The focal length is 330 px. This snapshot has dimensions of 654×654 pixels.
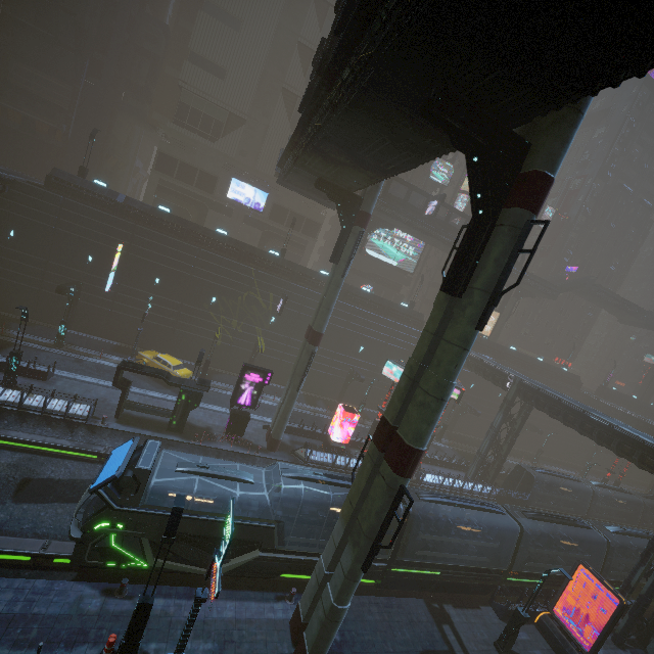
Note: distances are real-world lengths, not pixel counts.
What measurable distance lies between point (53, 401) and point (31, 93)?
133ft

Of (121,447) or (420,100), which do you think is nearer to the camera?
(420,100)

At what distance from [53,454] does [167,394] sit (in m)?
9.19

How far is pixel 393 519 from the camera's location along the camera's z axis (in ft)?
58.0

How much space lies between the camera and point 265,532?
47.0 feet

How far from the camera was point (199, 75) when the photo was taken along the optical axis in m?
41.9

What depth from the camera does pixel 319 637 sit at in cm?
1185

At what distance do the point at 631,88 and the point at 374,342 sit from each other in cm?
6129

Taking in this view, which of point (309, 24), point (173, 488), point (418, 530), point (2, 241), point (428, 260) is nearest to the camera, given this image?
point (173, 488)

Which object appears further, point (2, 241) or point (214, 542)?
point (2, 241)

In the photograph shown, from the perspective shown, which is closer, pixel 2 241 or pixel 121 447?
pixel 121 447

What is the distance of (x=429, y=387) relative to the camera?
10.5 meters

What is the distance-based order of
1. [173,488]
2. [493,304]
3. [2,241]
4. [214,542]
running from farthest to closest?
[2,241]
[173,488]
[214,542]
[493,304]

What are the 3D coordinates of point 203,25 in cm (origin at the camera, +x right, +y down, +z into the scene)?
(-1534, -3763, 4075)

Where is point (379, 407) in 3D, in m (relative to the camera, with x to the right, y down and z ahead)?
(4.74, 7.23, 29.45)

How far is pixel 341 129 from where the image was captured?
1384cm

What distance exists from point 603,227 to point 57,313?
80811 millimetres

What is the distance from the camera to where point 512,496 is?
29922 mm

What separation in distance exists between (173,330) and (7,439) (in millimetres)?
17733

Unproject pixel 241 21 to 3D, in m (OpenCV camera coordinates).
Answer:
(-10.92, -39.03, 41.84)

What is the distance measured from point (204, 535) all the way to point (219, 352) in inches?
971

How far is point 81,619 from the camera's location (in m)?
11.5

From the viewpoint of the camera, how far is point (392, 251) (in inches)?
1948
